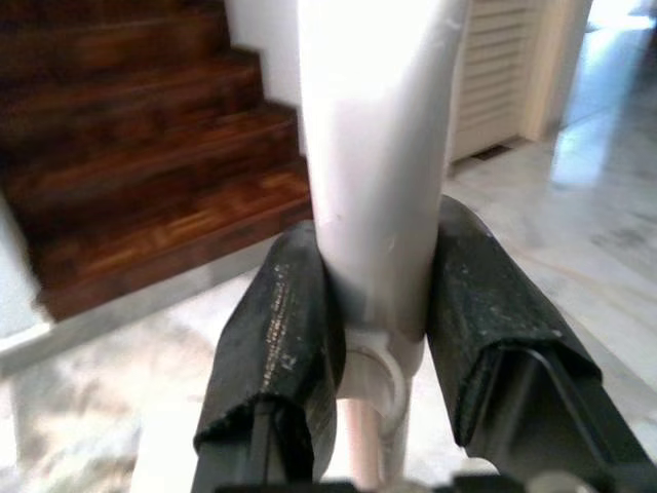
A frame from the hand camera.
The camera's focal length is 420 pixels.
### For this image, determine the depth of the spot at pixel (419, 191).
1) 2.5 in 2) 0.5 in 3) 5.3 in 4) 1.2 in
1)

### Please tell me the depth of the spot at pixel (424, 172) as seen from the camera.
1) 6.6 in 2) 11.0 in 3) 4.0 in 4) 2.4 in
4)

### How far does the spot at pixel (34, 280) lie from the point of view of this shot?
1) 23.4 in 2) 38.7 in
2)

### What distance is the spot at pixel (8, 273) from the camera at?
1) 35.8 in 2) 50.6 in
1)

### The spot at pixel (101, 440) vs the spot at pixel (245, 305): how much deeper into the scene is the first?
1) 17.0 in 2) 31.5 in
2)

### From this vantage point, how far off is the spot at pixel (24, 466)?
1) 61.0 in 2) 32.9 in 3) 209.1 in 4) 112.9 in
2)

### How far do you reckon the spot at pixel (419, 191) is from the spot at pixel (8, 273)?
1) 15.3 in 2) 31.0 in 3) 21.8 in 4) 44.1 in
4)

